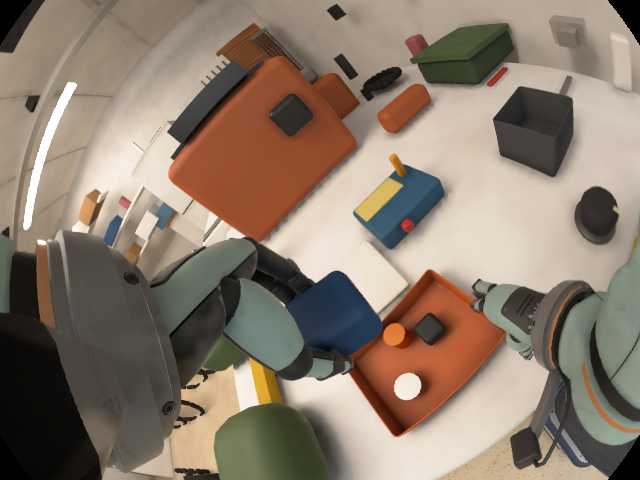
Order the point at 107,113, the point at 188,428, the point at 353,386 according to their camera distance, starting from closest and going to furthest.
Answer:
the point at 353,386 → the point at 188,428 → the point at 107,113

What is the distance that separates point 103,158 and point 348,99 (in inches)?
152.13

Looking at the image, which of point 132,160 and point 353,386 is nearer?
point 353,386

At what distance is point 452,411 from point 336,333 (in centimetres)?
36.8

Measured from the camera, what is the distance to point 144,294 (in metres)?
0.041

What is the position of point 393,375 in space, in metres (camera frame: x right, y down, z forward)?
(0.146, 0.268, 0.376)

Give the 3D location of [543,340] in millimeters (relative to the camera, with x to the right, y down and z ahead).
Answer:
(139, 62, 80)

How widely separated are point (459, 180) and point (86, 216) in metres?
4.162

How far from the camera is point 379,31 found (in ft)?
4.243

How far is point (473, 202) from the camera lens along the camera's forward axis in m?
0.459

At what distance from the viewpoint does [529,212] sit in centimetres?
34.2

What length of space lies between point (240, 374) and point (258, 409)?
13.92 inches

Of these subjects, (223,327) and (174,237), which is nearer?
(223,327)

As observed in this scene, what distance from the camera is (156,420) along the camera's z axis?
0.025 metres

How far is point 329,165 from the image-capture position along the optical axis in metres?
0.936

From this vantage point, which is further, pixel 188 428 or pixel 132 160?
pixel 132 160

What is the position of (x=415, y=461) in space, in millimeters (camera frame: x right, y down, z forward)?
(172, 398, 238)

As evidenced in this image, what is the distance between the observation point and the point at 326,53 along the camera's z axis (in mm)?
2194

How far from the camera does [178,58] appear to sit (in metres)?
2.070

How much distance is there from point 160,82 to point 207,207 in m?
3.168

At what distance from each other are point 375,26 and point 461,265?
2.056m

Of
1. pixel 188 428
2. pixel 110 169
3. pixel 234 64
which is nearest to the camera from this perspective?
pixel 234 64

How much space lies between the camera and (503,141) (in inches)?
15.83
